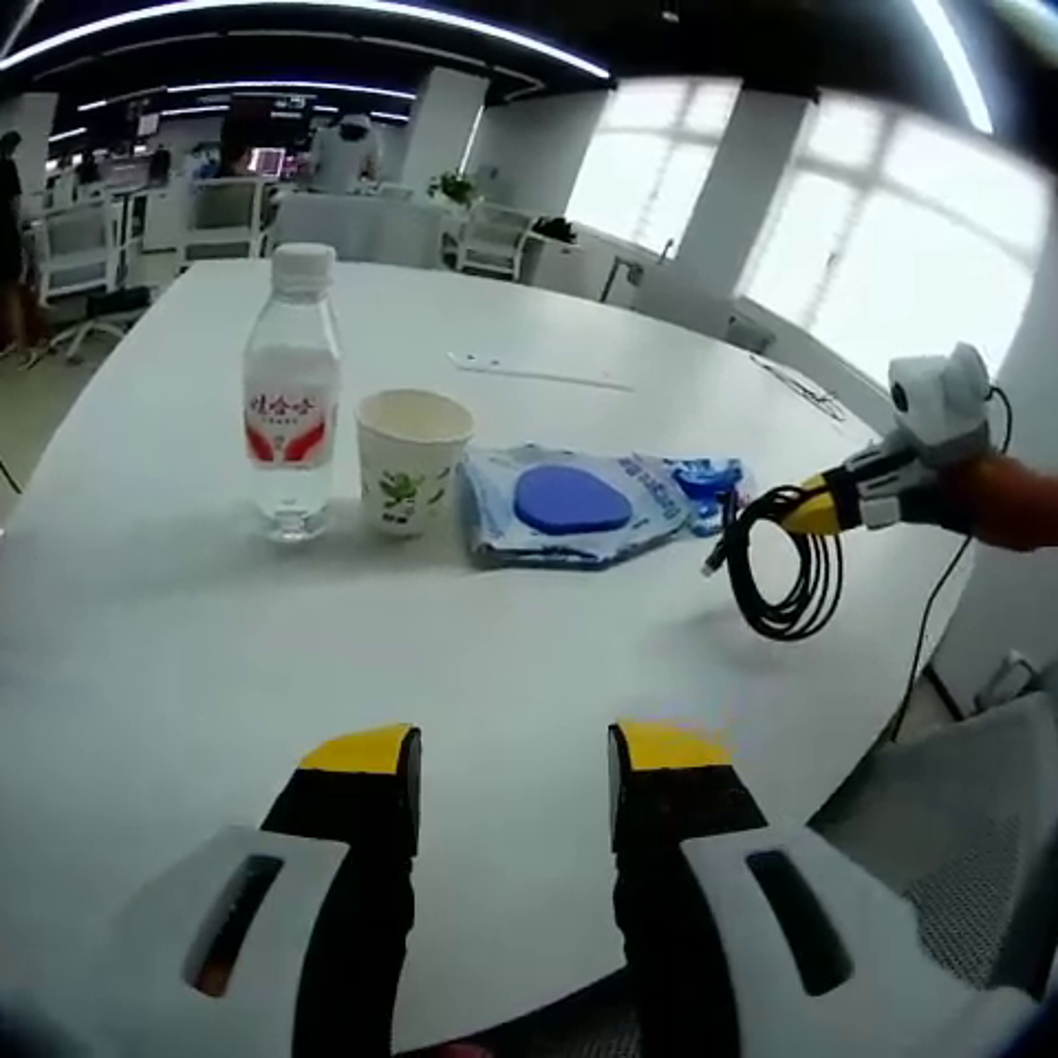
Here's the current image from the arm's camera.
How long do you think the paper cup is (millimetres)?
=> around 96 mm
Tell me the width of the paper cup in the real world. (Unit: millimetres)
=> Approximately 62 mm.
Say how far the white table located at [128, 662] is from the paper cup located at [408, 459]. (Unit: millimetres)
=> Estimated: 199 mm.
